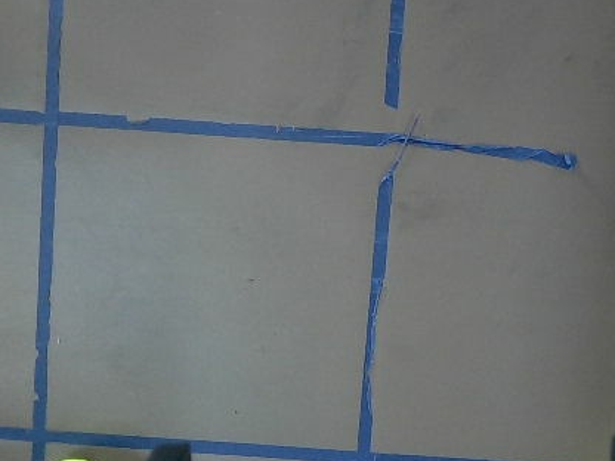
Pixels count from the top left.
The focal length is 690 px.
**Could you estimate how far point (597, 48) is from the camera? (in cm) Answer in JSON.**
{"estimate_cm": 47.6}

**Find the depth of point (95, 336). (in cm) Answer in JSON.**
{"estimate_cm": 52.0}

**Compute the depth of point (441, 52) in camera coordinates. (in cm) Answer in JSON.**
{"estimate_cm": 48.2}

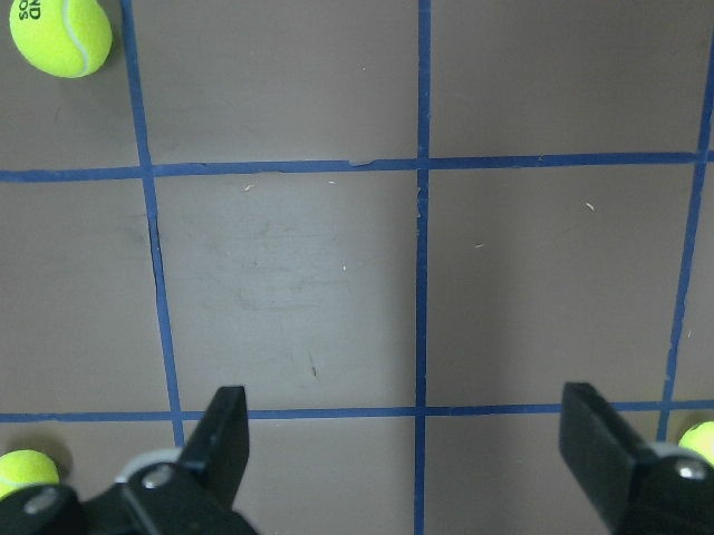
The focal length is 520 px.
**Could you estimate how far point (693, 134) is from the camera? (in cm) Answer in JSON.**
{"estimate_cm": 44.2}

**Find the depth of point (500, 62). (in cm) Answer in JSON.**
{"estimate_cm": 42.8}

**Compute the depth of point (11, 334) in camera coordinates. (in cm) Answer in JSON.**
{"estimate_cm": 49.0}

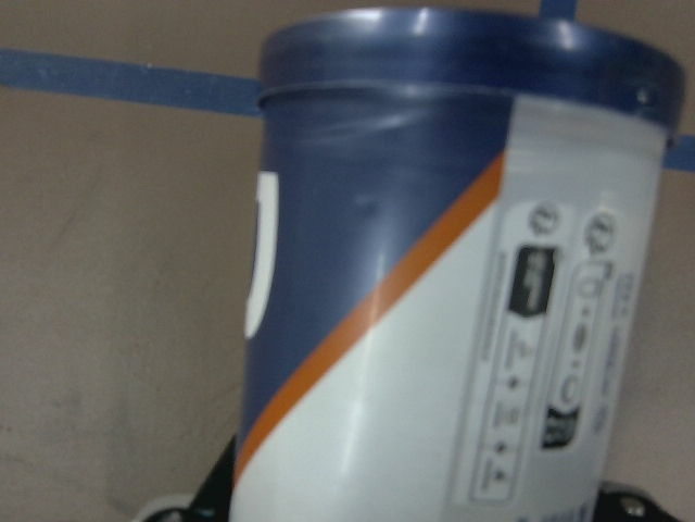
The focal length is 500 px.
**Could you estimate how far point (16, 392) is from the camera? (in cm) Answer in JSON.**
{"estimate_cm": 14.7}

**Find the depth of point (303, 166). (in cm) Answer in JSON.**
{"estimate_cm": 7.8}

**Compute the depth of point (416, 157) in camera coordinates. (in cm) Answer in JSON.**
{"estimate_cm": 7.0}

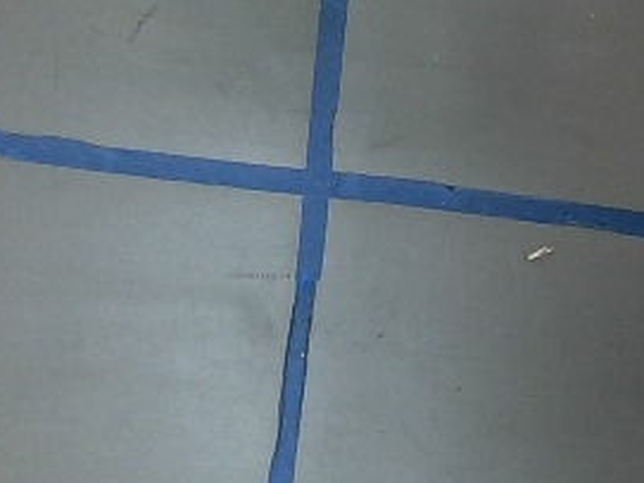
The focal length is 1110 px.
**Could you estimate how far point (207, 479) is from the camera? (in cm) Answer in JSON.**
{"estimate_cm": 45.8}

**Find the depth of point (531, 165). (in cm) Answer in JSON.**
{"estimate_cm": 41.8}

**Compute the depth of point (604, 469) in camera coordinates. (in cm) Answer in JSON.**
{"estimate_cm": 44.1}

